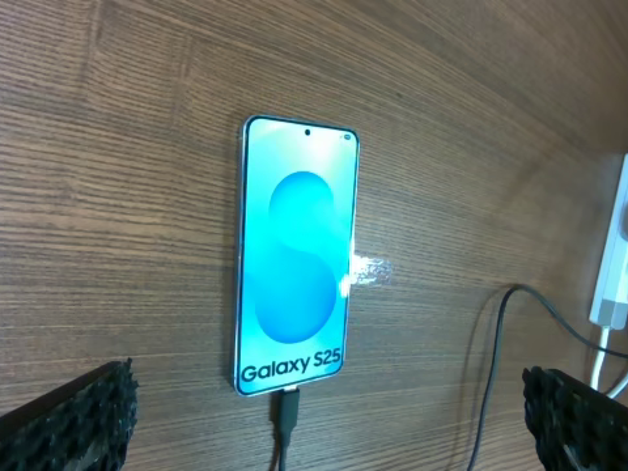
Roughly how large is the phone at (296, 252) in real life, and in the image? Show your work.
Physical size ~ 14.5 cm
Opposite edges: (291, 385), (301, 121)
Size in pixels = sqrt((301 - 291)**2 + (385 - 121)**2) = 264 px
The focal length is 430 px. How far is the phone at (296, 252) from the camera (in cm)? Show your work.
Distance = focal length * physical size / size in pixels = 430 * 14.5 / 264 = 23.6 cm
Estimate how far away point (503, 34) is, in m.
0.32
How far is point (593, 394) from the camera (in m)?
0.08
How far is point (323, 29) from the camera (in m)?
0.23
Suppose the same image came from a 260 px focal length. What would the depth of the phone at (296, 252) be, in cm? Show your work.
Distance = focal length * physical size / size in pixels = 260 * 14.5 / 264 = 14.3 cm
